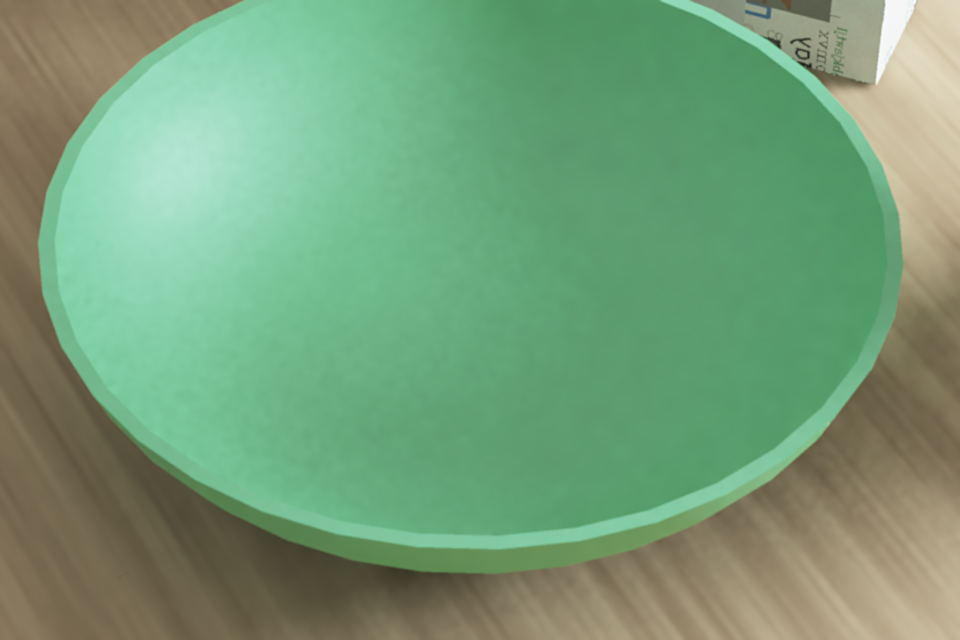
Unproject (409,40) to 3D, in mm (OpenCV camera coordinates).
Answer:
(-14, -56, 726)

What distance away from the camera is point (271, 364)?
0.689 meters

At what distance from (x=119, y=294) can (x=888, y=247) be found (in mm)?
145

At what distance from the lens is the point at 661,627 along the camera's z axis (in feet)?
2.127

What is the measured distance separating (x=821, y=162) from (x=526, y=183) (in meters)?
0.063

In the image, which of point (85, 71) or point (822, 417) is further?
point (85, 71)

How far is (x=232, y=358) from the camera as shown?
2.259 ft

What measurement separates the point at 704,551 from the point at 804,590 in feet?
0.066

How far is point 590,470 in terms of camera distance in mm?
670

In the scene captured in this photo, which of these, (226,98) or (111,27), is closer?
(226,98)

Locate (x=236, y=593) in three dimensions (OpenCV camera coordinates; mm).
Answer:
(-44, 50, 653)

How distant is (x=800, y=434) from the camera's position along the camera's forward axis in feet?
2.069

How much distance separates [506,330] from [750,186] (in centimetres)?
5.6

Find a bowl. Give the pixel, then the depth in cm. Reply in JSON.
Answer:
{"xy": [471, 270], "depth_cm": 70.9}

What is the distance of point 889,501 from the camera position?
26.42 inches

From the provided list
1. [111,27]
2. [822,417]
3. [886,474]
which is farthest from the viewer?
[111,27]

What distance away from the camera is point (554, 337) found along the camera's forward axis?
0.695 metres

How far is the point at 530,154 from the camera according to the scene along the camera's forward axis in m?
0.725
